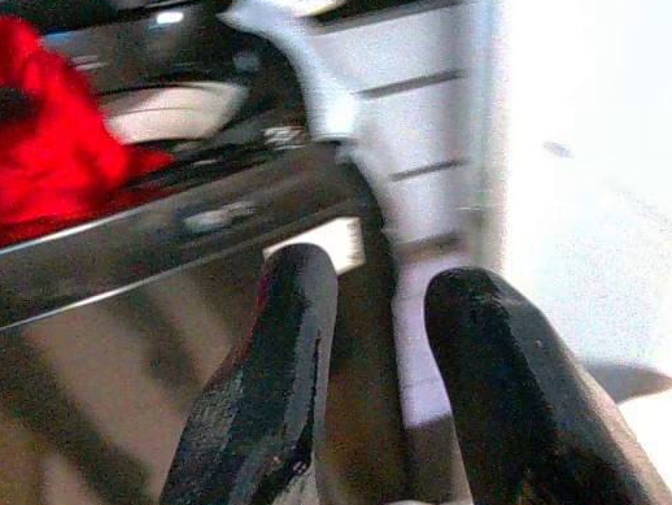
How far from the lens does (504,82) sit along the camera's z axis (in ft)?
0.88

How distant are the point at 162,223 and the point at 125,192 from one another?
65mm

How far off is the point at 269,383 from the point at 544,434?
3.3 centimetres

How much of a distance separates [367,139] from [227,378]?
279 mm

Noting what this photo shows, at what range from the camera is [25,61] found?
1.174 feet

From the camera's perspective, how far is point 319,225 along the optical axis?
346 millimetres

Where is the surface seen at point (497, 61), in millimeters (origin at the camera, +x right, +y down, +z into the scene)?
(82, -96, 263)

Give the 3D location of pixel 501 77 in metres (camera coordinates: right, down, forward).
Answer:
(0.085, -0.090, 0.267)

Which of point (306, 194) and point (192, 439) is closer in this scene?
point (192, 439)

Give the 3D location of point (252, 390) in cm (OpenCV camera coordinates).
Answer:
(-1.0, 1.6, 6.3)

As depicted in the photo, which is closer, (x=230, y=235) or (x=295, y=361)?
(x=295, y=361)

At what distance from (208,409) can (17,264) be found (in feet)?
1.00

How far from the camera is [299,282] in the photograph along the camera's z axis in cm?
8.3

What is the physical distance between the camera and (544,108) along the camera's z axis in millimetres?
255

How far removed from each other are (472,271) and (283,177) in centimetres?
23.8

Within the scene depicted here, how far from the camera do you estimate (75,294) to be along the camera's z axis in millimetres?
329

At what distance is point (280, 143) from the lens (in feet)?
1.10

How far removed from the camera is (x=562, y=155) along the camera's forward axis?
257 millimetres

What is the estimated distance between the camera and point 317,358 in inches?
2.75

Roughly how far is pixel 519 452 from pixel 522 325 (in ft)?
0.06

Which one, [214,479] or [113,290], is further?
[113,290]
